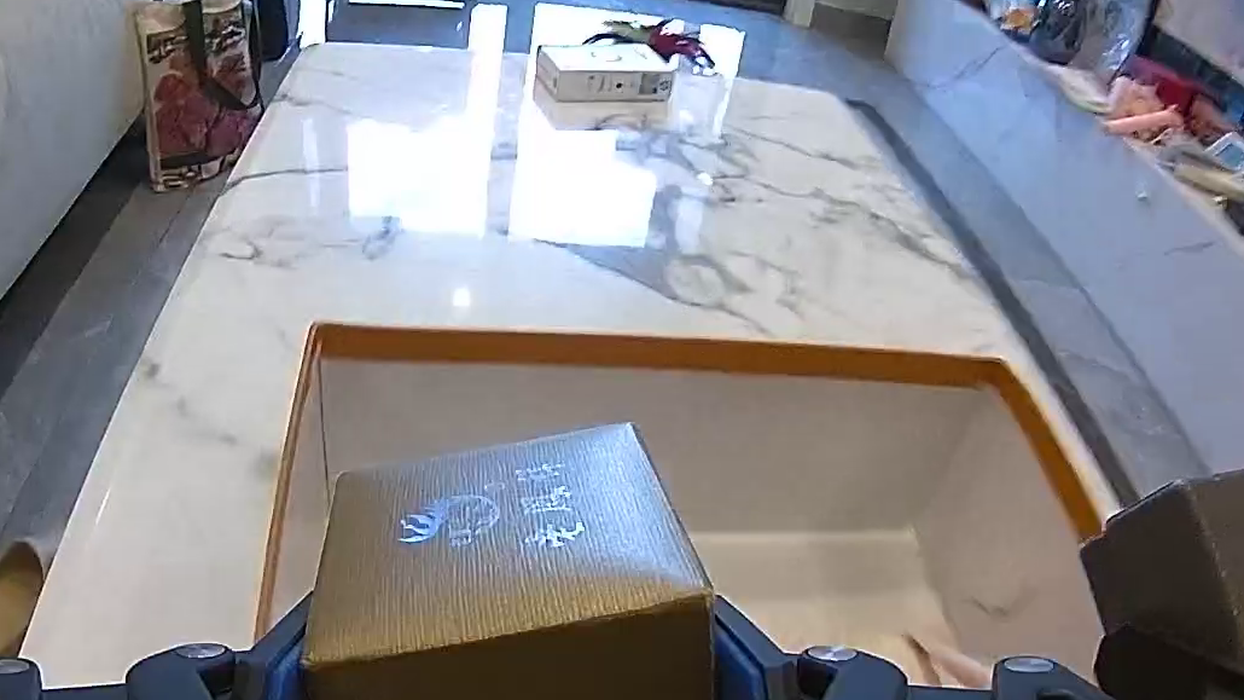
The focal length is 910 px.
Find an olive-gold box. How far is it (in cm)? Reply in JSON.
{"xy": [512, 617], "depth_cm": 11.2}
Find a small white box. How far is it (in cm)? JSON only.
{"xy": [604, 71], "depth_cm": 79.7}
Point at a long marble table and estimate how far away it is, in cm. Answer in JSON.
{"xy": [639, 218], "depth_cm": 64.7}
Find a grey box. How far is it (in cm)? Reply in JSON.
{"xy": [1207, 556], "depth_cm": 13.3}
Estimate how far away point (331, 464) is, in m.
0.367
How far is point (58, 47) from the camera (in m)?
1.014
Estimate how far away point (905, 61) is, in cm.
230.3
